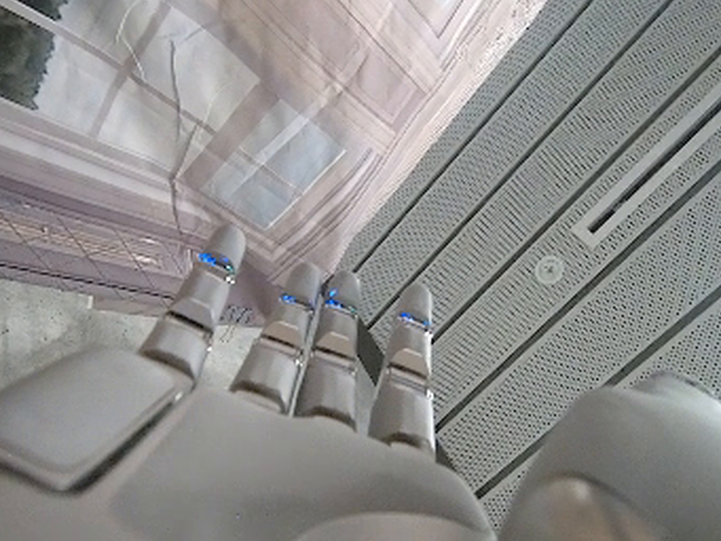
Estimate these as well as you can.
What's the depth to the spot at pixel (491, 127)?
A) 260 cm
B) 152 cm
C) 89 cm
D) 52 cm

B

What's the range from the camera to the spot at pixel (584, 360)?
A) 119 cm
B) 228 cm

A

Between the spot at pixel (354, 163) and the spot at pixel (694, 377), which is nearer the lens?
A) the spot at pixel (694, 377)
B) the spot at pixel (354, 163)

B

closest to cam between the spot at pixel (502, 480) and the spot at pixel (468, 290)?
A) the spot at pixel (502, 480)
B) the spot at pixel (468, 290)

A

What distance is the spot at pixel (533, 387) from the camera at?
A) 62 cm
B) 124 cm

B

